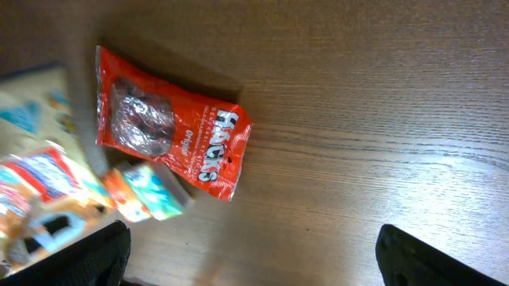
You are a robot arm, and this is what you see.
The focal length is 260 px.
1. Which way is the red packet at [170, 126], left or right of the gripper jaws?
From the hand's current position, the red packet at [170, 126] is to the left.
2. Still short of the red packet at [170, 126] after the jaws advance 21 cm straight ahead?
no
